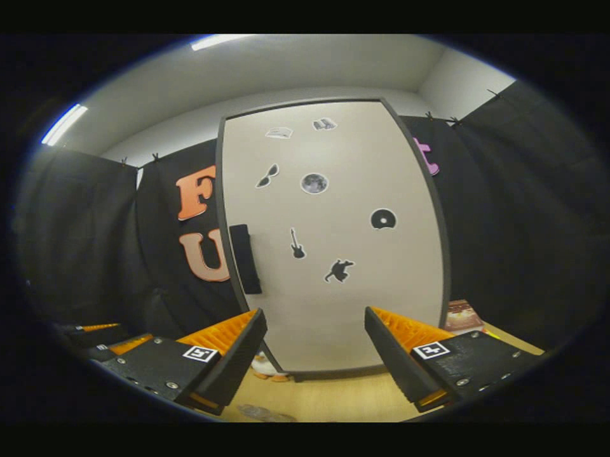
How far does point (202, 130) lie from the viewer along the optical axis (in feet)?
3.392

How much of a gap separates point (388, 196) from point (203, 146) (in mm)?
1219

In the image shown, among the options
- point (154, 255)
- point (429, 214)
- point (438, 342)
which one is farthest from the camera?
point (154, 255)

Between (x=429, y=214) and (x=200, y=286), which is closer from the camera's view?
(x=429, y=214)

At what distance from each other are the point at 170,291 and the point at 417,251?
1.253 meters

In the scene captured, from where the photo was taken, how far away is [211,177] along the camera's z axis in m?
1.000

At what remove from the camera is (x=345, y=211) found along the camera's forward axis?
10.27 inches

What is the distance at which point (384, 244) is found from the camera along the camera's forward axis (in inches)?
9.88

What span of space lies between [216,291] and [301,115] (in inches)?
43.65

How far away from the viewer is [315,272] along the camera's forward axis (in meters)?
0.266

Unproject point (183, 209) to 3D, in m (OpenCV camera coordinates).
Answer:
(-0.711, -0.145, 0.944)

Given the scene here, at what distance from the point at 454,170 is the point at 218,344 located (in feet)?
4.107

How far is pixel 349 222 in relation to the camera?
10.23 inches

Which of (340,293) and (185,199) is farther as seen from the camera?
(185,199)

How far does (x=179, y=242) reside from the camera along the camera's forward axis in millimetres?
952

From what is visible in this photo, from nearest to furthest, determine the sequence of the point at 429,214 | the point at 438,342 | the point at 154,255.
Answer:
the point at 438,342 → the point at 429,214 → the point at 154,255

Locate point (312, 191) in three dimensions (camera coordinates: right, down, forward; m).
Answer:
(0.010, -0.060, 0.269)

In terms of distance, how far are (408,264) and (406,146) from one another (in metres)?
0.212

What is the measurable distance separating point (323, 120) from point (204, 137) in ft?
3.917

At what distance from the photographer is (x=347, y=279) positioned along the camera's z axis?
258mm

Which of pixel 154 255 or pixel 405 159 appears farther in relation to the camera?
pixel 154 255

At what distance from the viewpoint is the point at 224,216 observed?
11.38 inches

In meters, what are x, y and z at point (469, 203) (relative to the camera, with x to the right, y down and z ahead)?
(0.940, -0.196, 0.767)
